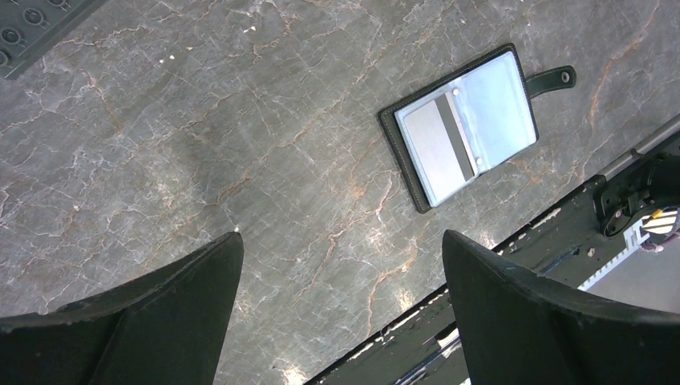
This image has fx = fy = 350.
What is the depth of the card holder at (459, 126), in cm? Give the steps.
Real size ≈ 18.2 cm
Edges: (398, 164), (572, 69)
Apparent size = √((572 − 398)² + (164 − 69)²) = 198 px
Depth = focal length × real size ÷ apparent size = 350 × 18.2 ÷ 198 = 32.2 cm
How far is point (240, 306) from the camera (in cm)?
28.6
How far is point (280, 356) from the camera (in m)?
0.306
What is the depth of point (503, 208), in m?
0.367
